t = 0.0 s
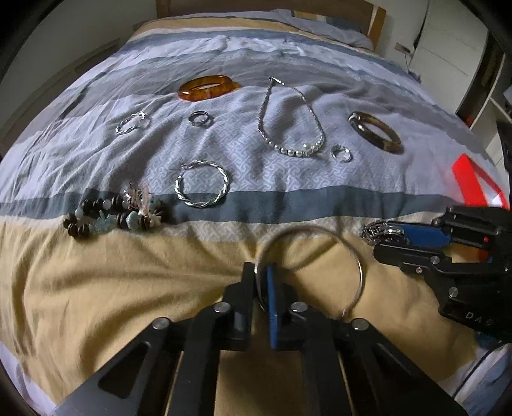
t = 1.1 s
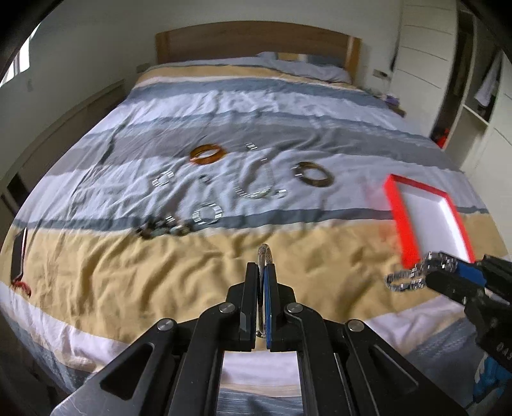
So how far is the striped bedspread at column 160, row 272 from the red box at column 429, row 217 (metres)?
0.519 m

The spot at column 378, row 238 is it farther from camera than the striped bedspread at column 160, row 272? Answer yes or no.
Yes

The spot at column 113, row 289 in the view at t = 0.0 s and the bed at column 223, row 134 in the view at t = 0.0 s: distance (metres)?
0.147 m

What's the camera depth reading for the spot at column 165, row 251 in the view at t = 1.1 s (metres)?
0.248 m

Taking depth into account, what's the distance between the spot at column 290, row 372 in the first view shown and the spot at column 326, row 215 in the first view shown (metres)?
0.101 m

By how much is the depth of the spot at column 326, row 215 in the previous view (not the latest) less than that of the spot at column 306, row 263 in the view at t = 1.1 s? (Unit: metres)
0.115 m

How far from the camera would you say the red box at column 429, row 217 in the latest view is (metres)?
0.319 m

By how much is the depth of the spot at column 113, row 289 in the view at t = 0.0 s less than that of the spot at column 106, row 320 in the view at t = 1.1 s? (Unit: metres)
0.089 m

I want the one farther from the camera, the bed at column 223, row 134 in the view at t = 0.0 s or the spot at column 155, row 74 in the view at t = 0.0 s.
The spot at column 155, row 74 in the view at t = 0.0 s

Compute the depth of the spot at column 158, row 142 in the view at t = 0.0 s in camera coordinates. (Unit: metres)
0.152 m

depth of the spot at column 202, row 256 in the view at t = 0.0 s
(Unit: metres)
0.109 m

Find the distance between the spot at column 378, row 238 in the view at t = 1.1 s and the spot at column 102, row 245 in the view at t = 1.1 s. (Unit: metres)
0.451 m

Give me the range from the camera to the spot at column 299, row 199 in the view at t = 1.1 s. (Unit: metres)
0.324 m

